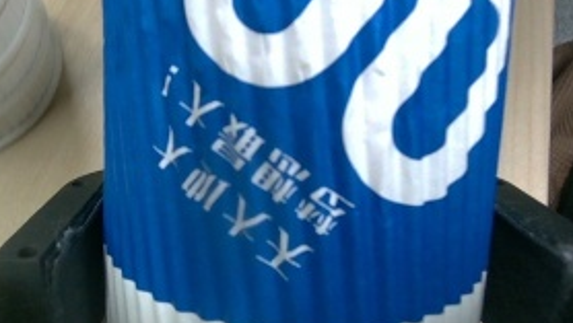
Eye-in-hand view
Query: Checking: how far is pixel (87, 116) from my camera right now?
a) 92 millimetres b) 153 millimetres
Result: b
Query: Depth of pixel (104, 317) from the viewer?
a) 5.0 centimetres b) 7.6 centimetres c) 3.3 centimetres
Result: b
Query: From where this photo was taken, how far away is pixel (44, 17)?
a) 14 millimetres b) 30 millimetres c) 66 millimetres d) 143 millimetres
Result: d
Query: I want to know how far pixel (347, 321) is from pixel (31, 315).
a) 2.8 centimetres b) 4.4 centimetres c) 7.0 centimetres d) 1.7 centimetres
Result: b
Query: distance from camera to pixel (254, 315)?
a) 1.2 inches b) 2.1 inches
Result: b
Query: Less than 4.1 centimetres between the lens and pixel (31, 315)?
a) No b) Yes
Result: a
